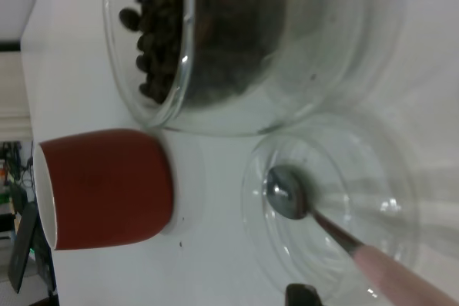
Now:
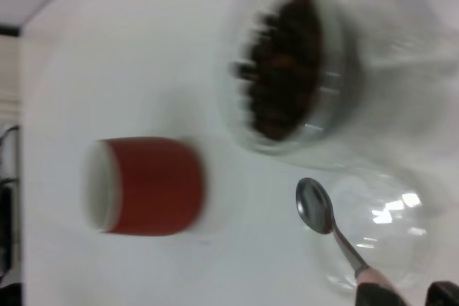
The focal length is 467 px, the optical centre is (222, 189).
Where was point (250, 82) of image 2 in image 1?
[138, 32]
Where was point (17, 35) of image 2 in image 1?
[19, 48]
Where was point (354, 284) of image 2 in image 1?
[331, 283]
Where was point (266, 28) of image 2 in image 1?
out of view
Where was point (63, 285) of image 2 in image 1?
[84, 299]
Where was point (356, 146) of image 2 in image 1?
[307, 99]
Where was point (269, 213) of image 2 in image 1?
[234, 201]
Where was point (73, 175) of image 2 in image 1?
hidden
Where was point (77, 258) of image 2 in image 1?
[89, 271]
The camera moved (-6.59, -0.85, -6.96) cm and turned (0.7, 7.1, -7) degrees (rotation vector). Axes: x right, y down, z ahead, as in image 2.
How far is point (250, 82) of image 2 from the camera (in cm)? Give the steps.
Match in image 1: (138, 32)
Lens distortion: small
With the camera's turn undone = (138, 32) rotated by (-0.7, -7.1, 7) degrees = (97, 21)
Disparity in x = 97 - 250 = -153 px
Pixels from centre = 97 - 222 = -125 px
Depth = (focal length * move right - pixels from centre * move ahead) / disparity = (467 * (-6.59) - (-125) * (-6.96)) / (-153) = (-3077.53 - 870) / (-153) = -3947.53 / (-153) = 25.8 cm
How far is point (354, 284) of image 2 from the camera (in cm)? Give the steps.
Match in image 1: (331, 283)
Lens distortion: small
With the camera's turn undone = (331, 283) rotated by (-0.7, -7.1, 7) degrees = (259, 296)
Disparity in x = 259 - 354 = -95 px
Pixels from centre = 259 - 222 = 37 px
Depth = (focal length * move right - pixels from centre * move ahead) / disparity = (467 * (-6.59) - 37 * (-6.96)) / (-95) = (-3077.53 - (-257.52)) / (-95) = -2820.01 / (-95) = 29.7 cm
